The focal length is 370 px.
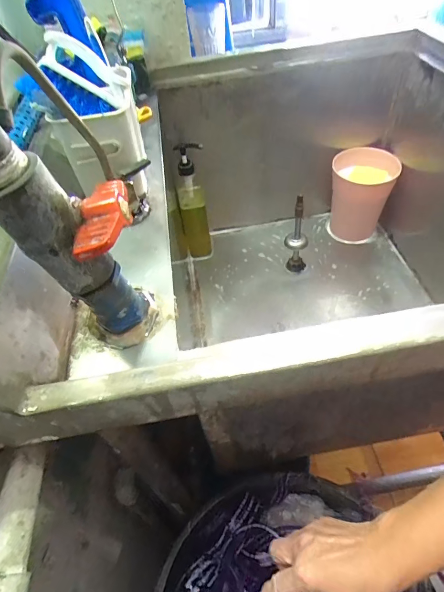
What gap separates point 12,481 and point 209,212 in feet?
3.349

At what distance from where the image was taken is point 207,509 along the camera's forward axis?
54.5cm

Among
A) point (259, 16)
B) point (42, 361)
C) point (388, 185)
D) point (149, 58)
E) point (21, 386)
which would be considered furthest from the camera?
point (259, 16)

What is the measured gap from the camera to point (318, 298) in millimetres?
861

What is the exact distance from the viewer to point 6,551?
0.291 metres

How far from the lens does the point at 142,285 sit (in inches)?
14.69

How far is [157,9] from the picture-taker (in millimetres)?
680

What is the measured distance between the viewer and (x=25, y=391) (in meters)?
0.270

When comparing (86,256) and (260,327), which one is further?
(260,327)

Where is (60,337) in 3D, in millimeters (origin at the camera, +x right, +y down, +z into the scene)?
(-144, 37, 325)

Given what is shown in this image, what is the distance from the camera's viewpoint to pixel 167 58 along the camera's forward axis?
0.765m

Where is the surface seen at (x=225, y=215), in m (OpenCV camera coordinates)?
(0.011, -0.275, 1.244)

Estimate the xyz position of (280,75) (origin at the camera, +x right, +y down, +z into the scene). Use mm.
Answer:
(125, -472, 782)

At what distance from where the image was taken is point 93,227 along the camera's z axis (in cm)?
23.4

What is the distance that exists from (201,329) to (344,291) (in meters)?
0.352

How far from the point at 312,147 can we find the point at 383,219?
0.902 feet

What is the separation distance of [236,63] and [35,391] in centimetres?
73.1

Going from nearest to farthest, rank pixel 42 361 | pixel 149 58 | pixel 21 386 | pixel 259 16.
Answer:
pixel 21 386 < pixel 42 361 < pixel 149 58 < pixel 259 16

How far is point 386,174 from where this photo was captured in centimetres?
91.5

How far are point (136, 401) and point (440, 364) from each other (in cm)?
24.4

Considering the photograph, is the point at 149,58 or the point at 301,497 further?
the point at 149,58

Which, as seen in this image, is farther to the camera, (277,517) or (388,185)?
(388,185)

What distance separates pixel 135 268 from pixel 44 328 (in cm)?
11.5
